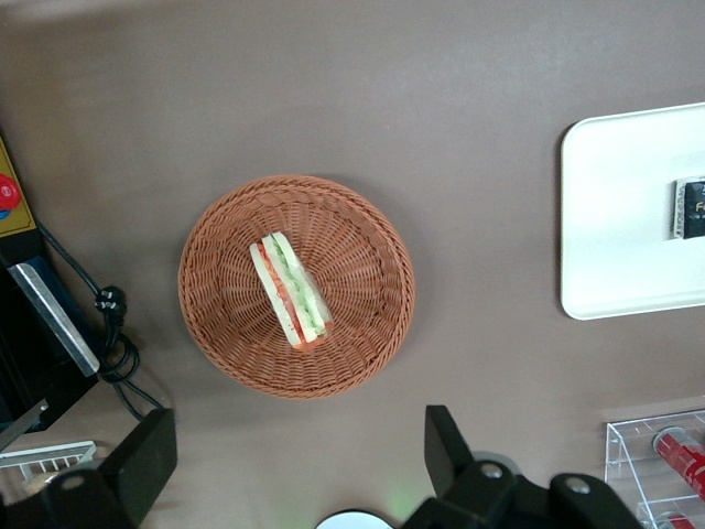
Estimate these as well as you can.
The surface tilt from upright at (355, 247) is 88°.
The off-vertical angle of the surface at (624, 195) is 89°.
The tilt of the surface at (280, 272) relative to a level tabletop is 42°.
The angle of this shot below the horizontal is 74°.
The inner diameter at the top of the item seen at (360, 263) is 276 millimeters.
